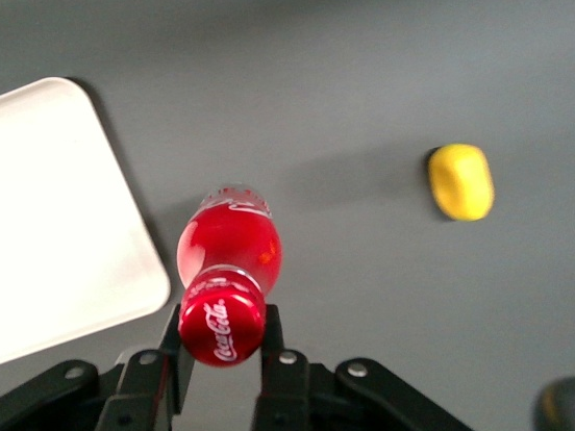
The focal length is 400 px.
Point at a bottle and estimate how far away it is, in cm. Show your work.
Pixel: (228, 249)
Opposite edges: (180, 275), (277, 275)
Apparent span = 277 − 180 = 97 px
True span ≈ 4.4 cm
Depth = focal length × true span ÷ apparent span = 400 × 4.4 ÷ 97 = 18.1 cm
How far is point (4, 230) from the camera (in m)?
0.420
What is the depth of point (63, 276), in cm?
43.4
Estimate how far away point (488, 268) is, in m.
0.447
